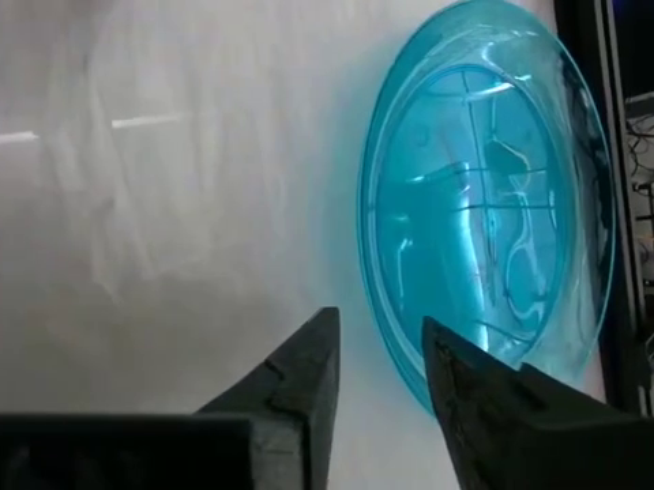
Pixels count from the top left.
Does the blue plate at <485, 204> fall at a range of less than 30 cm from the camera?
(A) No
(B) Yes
(B)
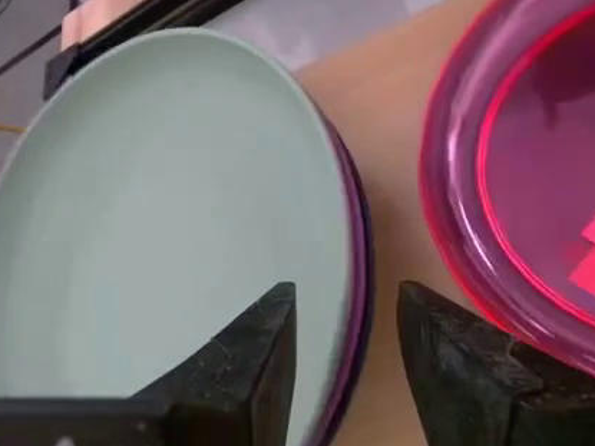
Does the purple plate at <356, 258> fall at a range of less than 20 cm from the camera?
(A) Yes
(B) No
(A)
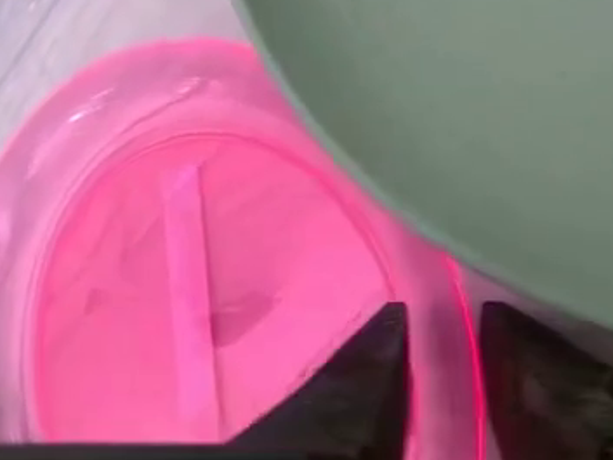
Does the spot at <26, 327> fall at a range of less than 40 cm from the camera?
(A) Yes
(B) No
(A)
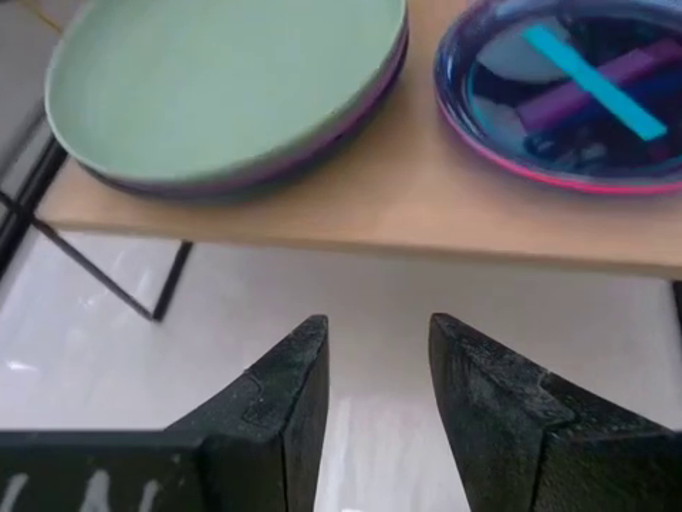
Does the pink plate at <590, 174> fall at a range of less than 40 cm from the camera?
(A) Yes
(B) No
(A)
